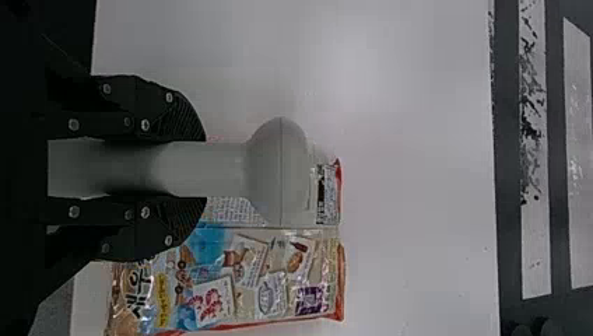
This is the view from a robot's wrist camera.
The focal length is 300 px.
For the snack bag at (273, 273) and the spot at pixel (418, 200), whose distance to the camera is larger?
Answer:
The spot at pixel (418, 200).
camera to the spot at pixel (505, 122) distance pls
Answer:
About 2001 mm.
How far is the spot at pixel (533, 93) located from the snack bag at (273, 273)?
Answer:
About 2700 mm.
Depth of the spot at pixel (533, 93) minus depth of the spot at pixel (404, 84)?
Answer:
About 1789 mm.
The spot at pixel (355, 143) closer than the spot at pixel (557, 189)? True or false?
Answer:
True.
